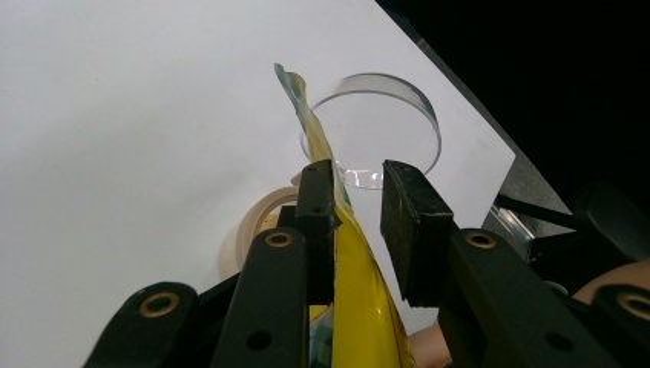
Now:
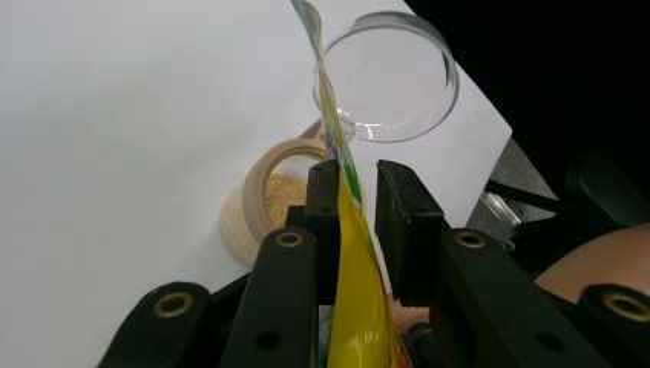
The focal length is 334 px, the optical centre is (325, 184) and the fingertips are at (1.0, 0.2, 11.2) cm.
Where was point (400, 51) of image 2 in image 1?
[385, 109]
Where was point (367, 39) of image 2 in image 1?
[352, 100]
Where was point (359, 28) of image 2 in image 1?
[344, 91]
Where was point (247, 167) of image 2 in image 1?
[246, 208]
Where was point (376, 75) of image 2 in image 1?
[364, 129]
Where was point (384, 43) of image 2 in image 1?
[369, 104]
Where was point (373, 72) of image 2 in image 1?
[360, 126]
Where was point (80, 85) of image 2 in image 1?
[86, 131]
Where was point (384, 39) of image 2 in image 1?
[368, 99]
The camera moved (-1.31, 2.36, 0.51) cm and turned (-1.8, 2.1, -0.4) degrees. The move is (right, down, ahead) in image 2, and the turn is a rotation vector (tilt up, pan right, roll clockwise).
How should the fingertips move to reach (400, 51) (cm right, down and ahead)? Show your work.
In image 1: (385, 109)
Lens distortion: small
With the camera's turn undone = (385, 109) rotated by (1.8, -2.1, 0.4) degrees = (373, 99)
Shift in y = 99 - 51 = 48 px
Pixels from centre = 99 - 184 = -85 px
Depth = (focal length · move down - pixels from centre · move ahead) / shift = (334 · 2.36 - (-85) · 0.51) / 48 = (788.24 - (-43.35)) / 48 = 831.59 / 48 = 17.3 cm
Right of the camera = (x - centre x) · depth / focal length = (400 - 325) · 17.3 / 334 = 3.9 cm
Down from the camera = (y - centre y) · depth / focal length = (51 - 184) · 17.3 / 334 = -6.9 cm
Offset = (right, down, depth) - fingertips = (3.9, -6.9, 17.3) - (1.0, 0.2, 11.2) = (2.9, -7.1, 6.1) cm
Between the fingers? no
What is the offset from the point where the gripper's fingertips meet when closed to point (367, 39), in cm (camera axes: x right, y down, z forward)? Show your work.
In image 1: (352, 100)
Lens distortion: small
With the camera's turn undone = (352, 100) rotated by (1.8, -2.1, 0.4) degrees = (341, 89)
Shift in y = 89 - 39 = 50 px
Pixels from centre = 89 - 184 = -95 px
Depth = (focal length · move down - pixels from centre · move ahead) / shift = (334 · 2.36 - (-95) · 0.51) / 50 = (788.24 - (-48.45)) / 50 = 836.69 / 50 = 16.7 cm
Right of the camera = (x - centre x) · depth / focal length = (367 - 325) · 16.7 / 334 = 2.1 cm
Down from the camera = (y - centre y) · depth / focal length = (39 - 184) · 16.7 / 334 = -7.2 cm
Offset = (right, down, depth) - fingertips = (2.1, -7.2, 16.7) - (1.0, 0.2, 11.2) = (1.1, -7.4, 5.5) cm
Between the fingers? no
